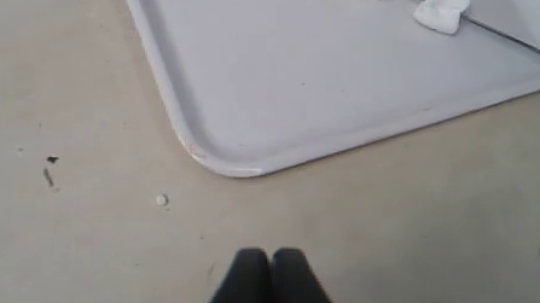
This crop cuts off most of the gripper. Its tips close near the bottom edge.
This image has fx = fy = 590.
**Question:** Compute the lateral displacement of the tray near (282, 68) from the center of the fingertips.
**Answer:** right: 0.3 inches

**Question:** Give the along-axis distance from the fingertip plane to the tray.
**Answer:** 8.1 inches

